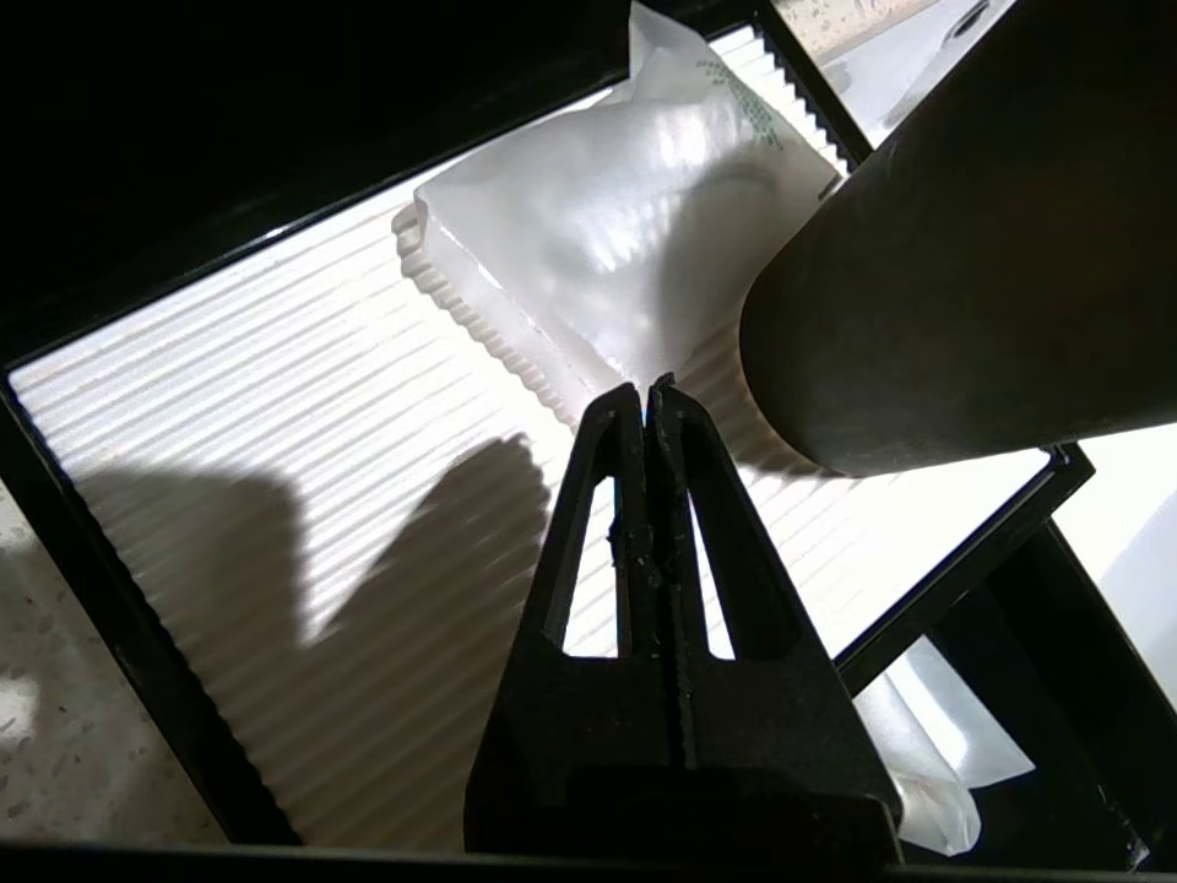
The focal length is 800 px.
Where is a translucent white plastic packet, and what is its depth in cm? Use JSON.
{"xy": [606, 225], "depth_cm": 16.9}
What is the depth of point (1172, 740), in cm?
23.5
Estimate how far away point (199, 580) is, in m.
0.149
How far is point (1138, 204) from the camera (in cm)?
9.1
